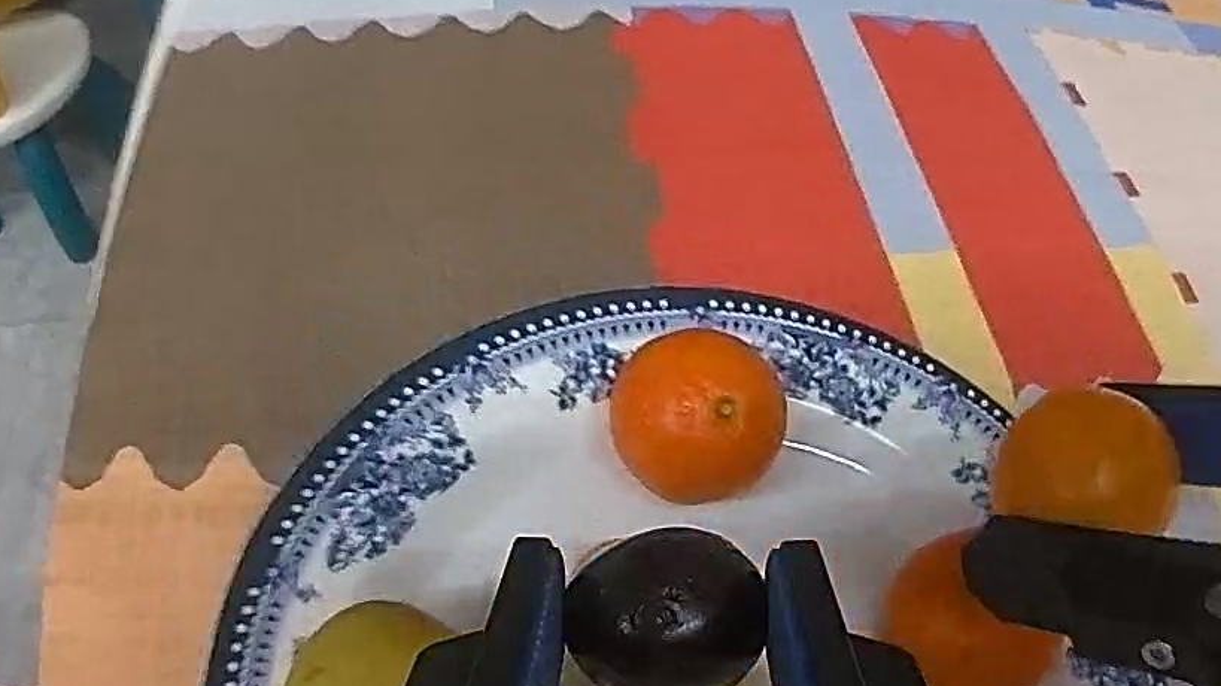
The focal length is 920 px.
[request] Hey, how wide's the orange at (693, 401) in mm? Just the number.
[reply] 39
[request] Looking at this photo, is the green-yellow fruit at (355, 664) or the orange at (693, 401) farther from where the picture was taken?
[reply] orange
